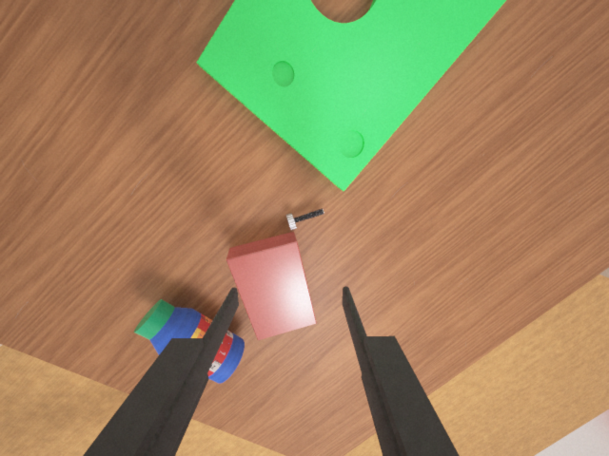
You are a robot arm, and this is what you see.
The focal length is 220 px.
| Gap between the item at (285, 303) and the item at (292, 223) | 5 mm |
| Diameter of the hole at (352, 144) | 21 mm |
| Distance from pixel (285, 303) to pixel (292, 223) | 76 mm |
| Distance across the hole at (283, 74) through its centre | 15 mm |
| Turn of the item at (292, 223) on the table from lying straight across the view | 16 deg |
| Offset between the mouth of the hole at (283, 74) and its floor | 4 mm |
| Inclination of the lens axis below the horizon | 67 deg |
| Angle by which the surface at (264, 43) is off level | 0 deg |
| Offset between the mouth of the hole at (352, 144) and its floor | 3 mm |
